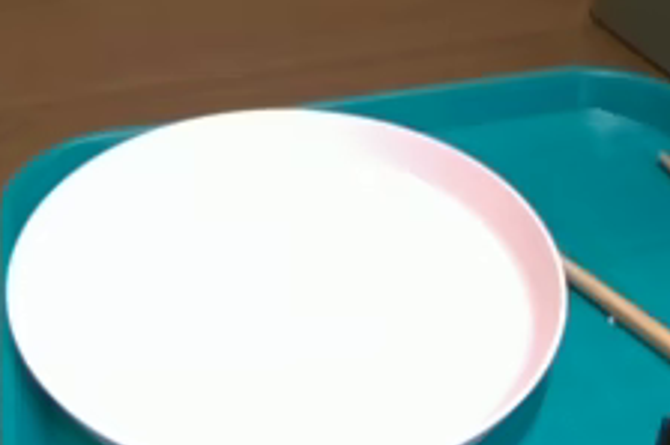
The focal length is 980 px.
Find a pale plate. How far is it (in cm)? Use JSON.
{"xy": [291, 279], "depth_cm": 34.6}
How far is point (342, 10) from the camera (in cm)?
54.5
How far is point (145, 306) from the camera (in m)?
0.34
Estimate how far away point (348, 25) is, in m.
0.53
